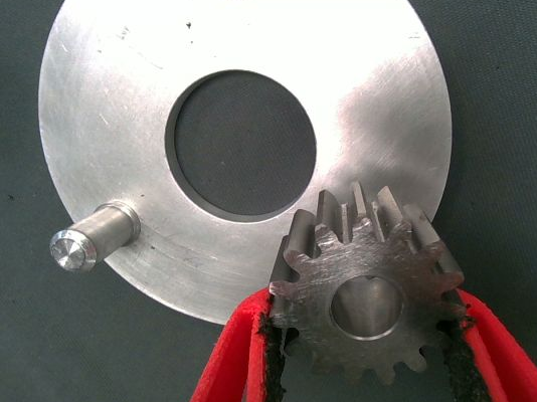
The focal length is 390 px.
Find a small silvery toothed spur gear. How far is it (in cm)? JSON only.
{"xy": [349, 257], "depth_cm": 7.6}
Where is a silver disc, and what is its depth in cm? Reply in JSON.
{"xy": [327, 28], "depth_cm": 11.5}
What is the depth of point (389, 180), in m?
0.127
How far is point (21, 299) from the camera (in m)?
0.157
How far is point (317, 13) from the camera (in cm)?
11.3
